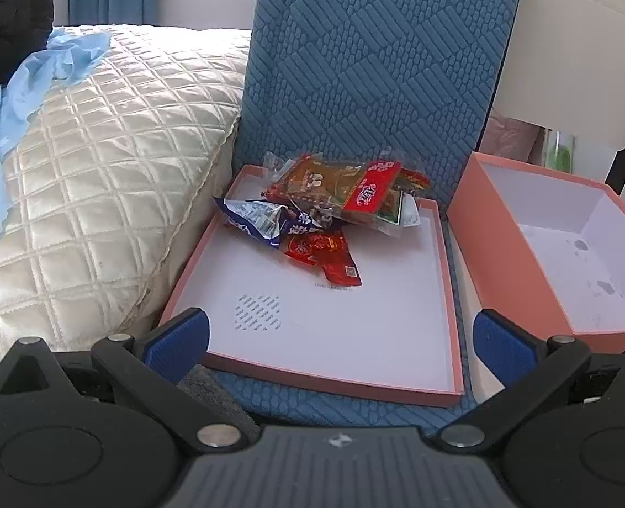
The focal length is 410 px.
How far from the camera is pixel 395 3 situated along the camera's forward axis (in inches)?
18.65

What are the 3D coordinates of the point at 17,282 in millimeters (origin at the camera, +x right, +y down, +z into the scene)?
(-244, 28, 281)

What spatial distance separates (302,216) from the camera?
0.568 metres

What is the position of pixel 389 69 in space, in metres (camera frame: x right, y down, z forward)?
(0.106, -0.258, 0.536)

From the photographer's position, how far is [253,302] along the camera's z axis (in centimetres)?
50.0

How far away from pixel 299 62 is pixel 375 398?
449 millimetres

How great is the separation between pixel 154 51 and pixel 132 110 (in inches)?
9.82

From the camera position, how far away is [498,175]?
595 millimetres

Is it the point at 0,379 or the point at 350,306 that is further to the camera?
the point at 350,306

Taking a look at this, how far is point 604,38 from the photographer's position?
0.475m

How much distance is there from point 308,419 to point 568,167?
1.055 metres

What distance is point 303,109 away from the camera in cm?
59.0

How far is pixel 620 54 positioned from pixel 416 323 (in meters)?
0.554

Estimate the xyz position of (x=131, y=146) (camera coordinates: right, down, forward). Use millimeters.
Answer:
(-206, -117, 428)

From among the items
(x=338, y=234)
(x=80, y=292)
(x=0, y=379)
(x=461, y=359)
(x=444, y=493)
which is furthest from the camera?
(x=338, y=234)

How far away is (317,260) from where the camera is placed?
1.820ft

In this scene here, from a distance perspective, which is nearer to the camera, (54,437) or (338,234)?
(54,437)

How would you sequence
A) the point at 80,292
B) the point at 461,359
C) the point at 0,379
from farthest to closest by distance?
the point at 461,359
the point at 80,292
the point at 0,379

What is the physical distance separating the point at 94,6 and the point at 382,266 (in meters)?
2.757

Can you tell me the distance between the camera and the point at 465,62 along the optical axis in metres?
0.513

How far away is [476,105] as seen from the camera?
54.9 cm

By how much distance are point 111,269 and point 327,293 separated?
27.6cm
